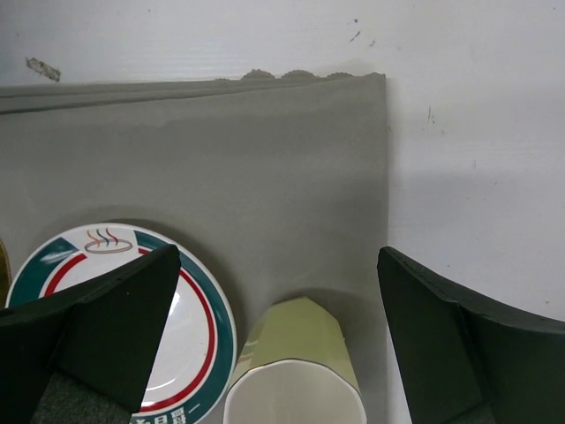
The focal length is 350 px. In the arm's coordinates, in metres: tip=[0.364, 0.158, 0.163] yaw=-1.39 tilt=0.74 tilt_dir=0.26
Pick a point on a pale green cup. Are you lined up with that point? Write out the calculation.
Pale green cup: pixel (293, 377)
Spot straight below the gripper: (296, 211)
Error right in the picture ~ 0.004 m
Error up in the picture ~ -0.081 m
Picture right, in the arm's axes = (cos(yaw), sin(yaw)) = (cos(-1.39), sin(-1.39)) = (0.180, -0.984)
Picture up, in the arm's axes = (-sin(yaw), cos(yaw)) = (0.984, 0.180)
Move = error right * picture right + error up * picture up = 0.004 * (0.180, -0.984) + (-0.081) * (0.984, 0.180) = (-0.079, -0.019) m
Target = tip + move = (0.364, 0.158) + (-0.079, -0.019) = (0.285, 0.139) m
Length of the move = sqrt((-0.079)**2 + (-0.019)**2) = 0.081 m
Lined up (within 0.02 m)? 0.081 >= 0.02, so no
